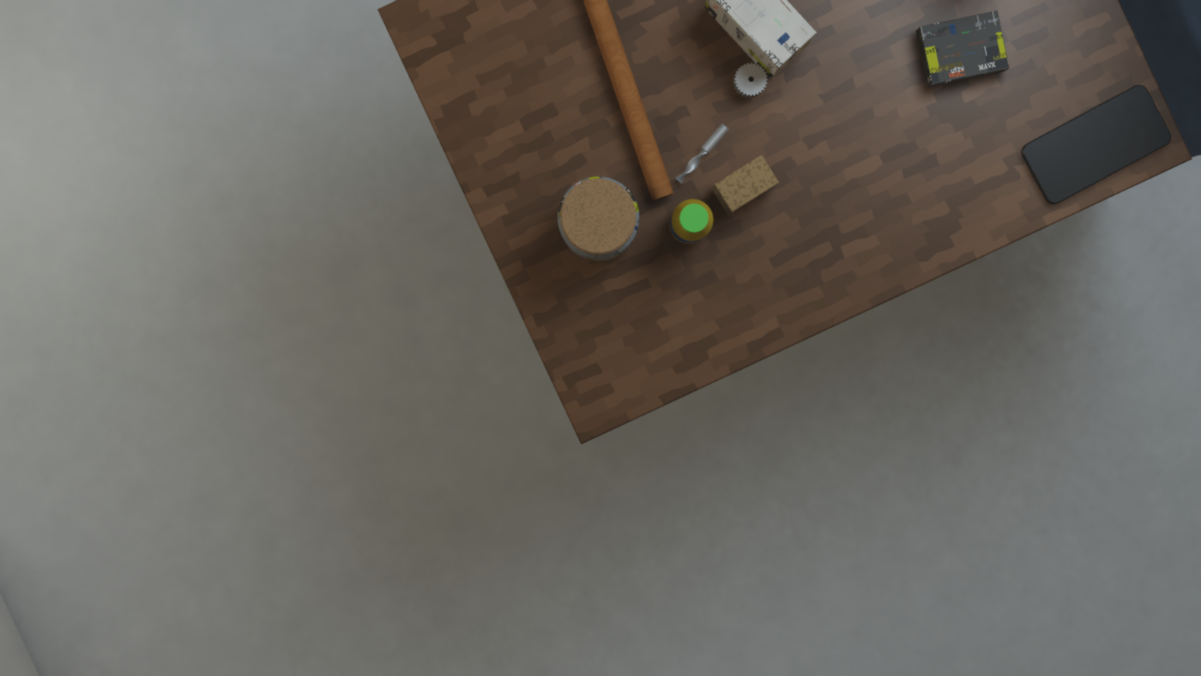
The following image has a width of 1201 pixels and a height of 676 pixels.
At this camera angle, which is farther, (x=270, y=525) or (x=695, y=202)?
(x=270, y=525)

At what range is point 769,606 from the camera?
8.176 ft

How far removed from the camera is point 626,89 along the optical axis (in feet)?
5.992

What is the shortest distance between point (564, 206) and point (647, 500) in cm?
84.7

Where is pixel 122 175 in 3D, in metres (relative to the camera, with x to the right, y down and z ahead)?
(-0.723, -0.246, 2.489)

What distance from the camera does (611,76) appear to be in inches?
72.16

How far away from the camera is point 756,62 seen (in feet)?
6.046

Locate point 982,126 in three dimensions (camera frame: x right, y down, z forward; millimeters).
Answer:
(429, -238, 1850)

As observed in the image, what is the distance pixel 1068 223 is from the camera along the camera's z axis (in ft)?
8.145

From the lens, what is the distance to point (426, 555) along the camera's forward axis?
2.494m

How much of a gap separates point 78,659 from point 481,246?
0.876 meters

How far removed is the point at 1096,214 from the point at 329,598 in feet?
4.252

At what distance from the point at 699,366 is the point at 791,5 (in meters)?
0.410

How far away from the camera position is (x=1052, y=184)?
1.842 metres

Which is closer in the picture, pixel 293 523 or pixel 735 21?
pixel 735 21

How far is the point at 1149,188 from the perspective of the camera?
2.481 meters
